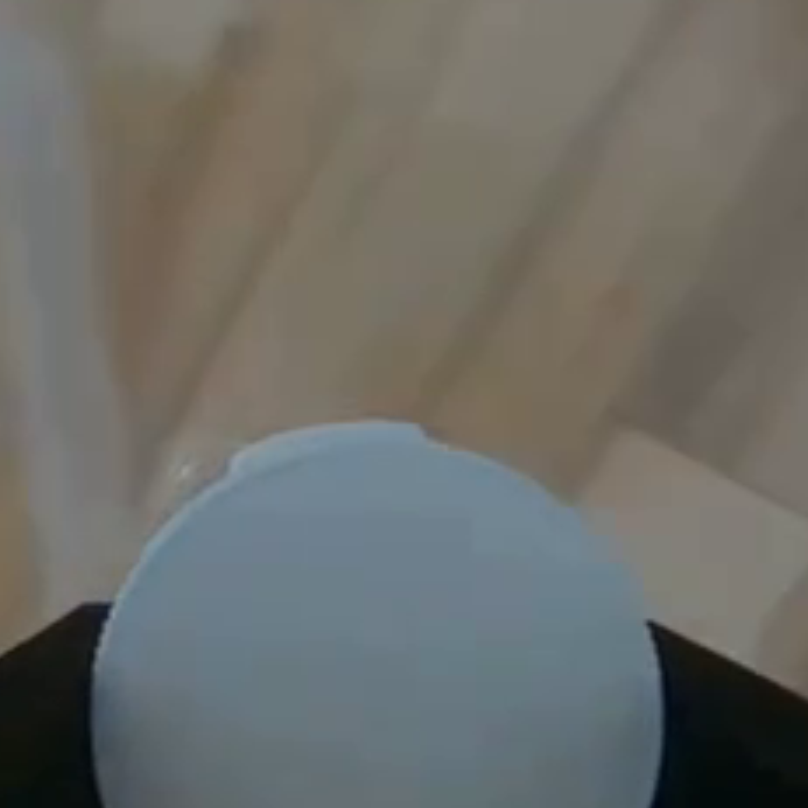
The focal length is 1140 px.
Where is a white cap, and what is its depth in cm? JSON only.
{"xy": [379, 708], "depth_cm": 8.3}
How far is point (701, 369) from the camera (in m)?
0.200
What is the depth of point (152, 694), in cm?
8.4
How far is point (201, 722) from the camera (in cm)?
8.4
